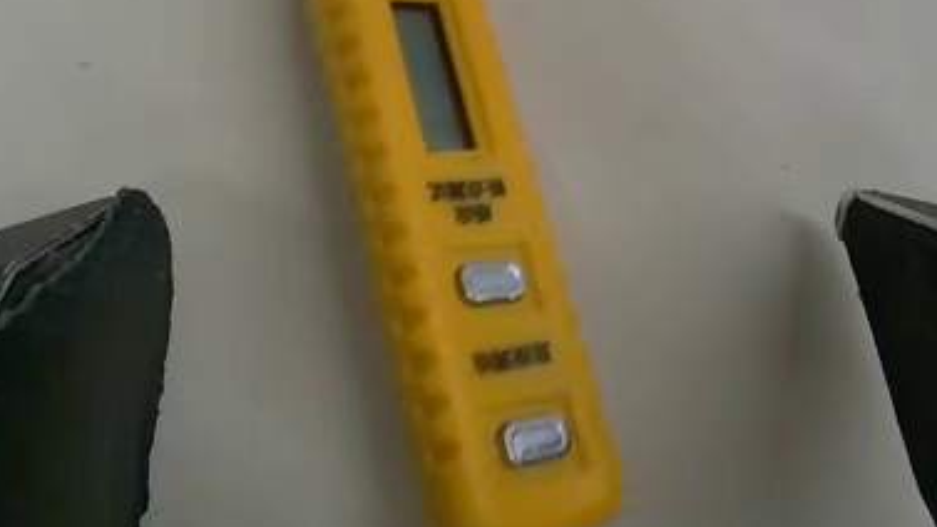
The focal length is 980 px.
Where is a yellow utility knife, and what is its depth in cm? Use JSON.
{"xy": [520, 468], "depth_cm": 8.9}
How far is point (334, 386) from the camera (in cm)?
9.7
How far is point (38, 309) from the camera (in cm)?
6.8
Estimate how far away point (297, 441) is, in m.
0.10
